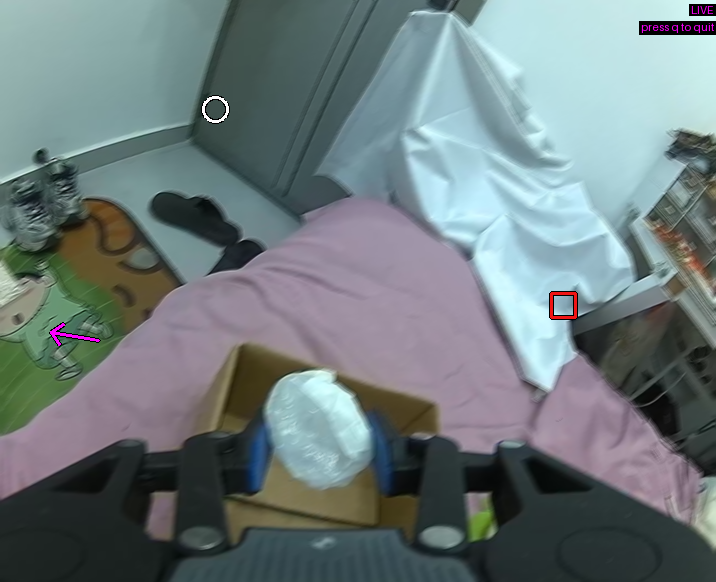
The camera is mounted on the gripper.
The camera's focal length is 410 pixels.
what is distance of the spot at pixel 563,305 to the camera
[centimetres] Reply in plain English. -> The camera sees the spot at pixel 563,305 at a depth of 69.1 centimetres.
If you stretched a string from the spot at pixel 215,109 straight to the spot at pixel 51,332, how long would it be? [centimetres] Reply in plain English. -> The distance of the spot at pixel 215,109 from the spot at pixel 51,332 is about 99.0 centimetres.
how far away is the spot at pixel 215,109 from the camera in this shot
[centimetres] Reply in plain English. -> The image puts the spot at pixel 215,109 at a depth of 131.5 centimetres.
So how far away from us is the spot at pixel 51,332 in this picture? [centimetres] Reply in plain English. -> The camera sees the spot at pixel 51,332 at a depth of 67.1 centimetres.
